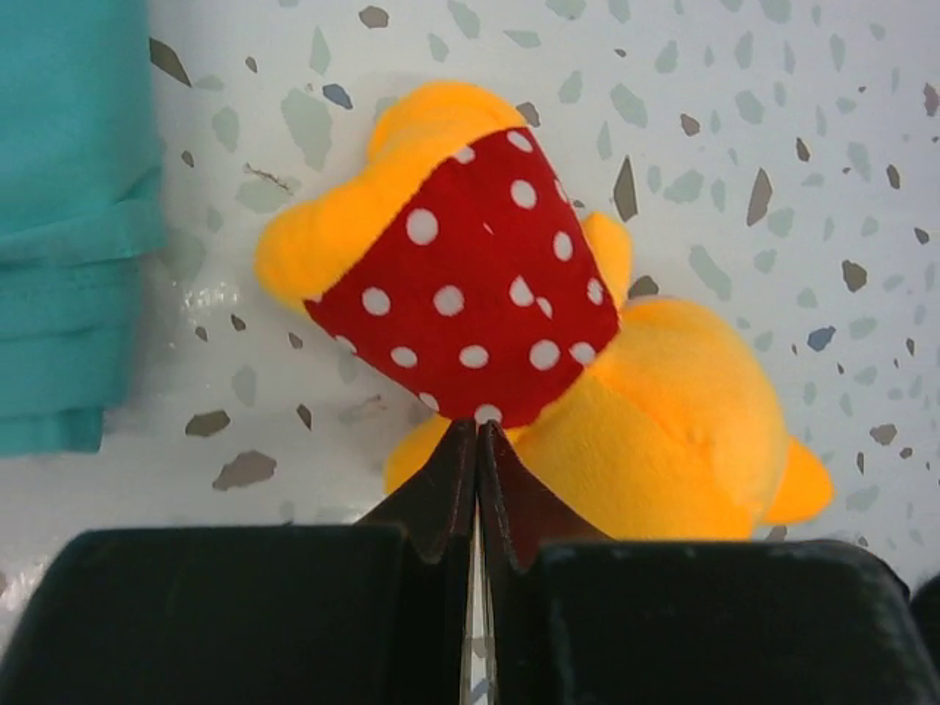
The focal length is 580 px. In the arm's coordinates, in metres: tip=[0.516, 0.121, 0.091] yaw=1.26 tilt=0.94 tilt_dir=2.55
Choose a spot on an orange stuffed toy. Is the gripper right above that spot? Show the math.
Orange stuffed toy: at (470, 279)
Spot straight below the gripper: (411, 410)
Error right in the image ≈ -0.002 m
Error up in the image ≈ 0.038 m
Image right, in the arm's axes = (cos(yaw), sin(yaw)) = (cos(1.26), sin(1.26)) = (0.306, 0.952)
Image up, in the arm's axes = (-sin(yaw), cos(yaw)) = (-0.952, 0.306)
Move = error right × image right + error up × image up = -0.002 × (0.306, 0.952) + 0.038 × (-0.952, 0.306) = (-0.037, 0.010) m
New position = tip + move = (0.516, 0.121) + (-0.037, 0.010) = (0.479, 0.131) m
Length of the move = √((-0.037)² + 0.010²) = 0.038 m
Lined up (within 0.02 m)? 0.038 ≥ 0.02, so no
